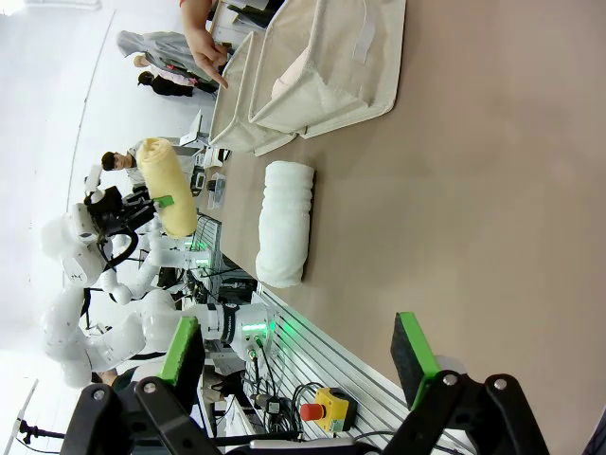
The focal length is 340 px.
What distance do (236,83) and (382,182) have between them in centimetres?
62.9

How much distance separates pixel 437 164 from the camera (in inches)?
13.51

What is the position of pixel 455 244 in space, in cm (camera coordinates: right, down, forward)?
(14.6, 0.8, 31.1)

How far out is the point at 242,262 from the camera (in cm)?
91.7

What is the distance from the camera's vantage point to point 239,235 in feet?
3.231

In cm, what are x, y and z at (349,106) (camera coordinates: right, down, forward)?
(5.9, -17.0, 43.1)

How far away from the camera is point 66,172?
13.752ft

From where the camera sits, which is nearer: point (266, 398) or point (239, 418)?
point (266, 398)

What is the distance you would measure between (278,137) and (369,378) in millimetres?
524

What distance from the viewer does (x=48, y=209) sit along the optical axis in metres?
4.040

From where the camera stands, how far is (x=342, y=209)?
50.5 centimetres

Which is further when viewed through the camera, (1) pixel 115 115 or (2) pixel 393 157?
(1) pixel 115 115

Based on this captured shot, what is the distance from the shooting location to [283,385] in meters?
0.944

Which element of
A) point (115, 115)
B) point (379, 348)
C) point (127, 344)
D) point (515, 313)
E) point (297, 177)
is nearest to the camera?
point (515, 313)

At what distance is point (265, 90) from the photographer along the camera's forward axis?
2.000 feet

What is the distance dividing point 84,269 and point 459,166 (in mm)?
712

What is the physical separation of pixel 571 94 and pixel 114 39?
6334 millimetres

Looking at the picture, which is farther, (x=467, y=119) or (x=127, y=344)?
(x=127, y=344)

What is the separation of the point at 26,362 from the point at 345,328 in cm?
487.8

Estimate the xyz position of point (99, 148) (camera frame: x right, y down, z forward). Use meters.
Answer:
(-3.102, -1.318, 4.462)

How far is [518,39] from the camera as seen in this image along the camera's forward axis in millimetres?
245

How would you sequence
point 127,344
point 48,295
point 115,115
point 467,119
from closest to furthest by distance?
point 467,119 < point 127,344 < point 48,295 < point 115,115

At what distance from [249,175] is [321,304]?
552 millimetres
